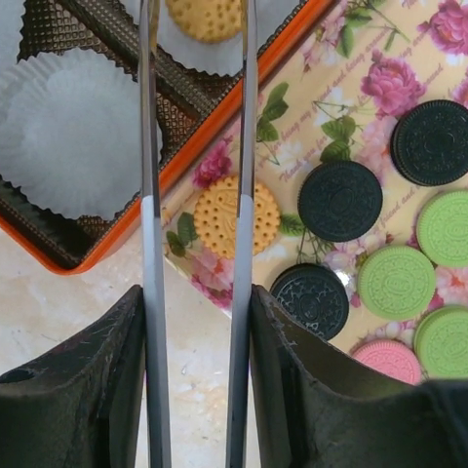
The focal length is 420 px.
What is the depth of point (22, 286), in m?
0.258
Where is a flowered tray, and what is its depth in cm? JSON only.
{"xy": [393, 54], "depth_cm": 23.5}
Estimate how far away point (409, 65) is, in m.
0.235
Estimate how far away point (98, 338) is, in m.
0.094
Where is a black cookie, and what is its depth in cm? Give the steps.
Location: (341, 195)
Opposite edges: (298, 201), (382, 201)
Apparent size = 382 − 298 = 84 px
Actual size ≈ 4.6 cm
Distance = focal length × actual size / apparent size = 420 × 4.6 / 84 = 23.0 cm
